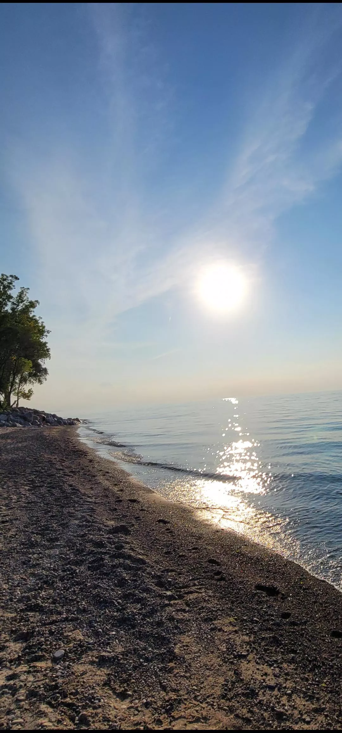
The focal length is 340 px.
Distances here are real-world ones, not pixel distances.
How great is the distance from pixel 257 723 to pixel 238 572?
338 cm

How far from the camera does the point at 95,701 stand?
3.29 metres

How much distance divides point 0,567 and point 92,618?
246cm

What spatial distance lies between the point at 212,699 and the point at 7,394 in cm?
5488

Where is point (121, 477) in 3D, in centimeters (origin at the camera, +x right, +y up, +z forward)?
(-231, -514, 1560)

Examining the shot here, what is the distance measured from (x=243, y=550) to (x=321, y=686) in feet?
13.2

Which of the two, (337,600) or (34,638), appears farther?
(337,600)

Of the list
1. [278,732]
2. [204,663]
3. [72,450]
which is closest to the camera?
[278,732]

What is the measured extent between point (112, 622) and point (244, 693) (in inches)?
75.4

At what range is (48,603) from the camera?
197 inches

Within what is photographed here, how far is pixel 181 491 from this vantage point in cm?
1350

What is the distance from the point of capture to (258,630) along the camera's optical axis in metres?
4.62

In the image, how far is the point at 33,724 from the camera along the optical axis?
9.86 ft

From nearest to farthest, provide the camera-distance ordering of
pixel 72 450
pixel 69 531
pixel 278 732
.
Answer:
pixel 278 732 → pixel 69 531 → pixel 72 450

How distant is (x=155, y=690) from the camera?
3465 millimetres

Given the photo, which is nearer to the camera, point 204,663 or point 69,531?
point 204,663

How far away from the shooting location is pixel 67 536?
7.65 meters

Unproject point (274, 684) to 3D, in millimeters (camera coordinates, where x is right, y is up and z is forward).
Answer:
(1115, -3422, 3613)

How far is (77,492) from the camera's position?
11852 millimetres

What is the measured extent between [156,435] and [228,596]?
2945 cm

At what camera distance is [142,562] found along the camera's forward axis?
6535mm

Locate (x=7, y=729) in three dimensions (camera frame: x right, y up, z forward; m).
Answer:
(-1.42, -3.16, 2.92)

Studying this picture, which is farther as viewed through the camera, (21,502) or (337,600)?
(21,502)
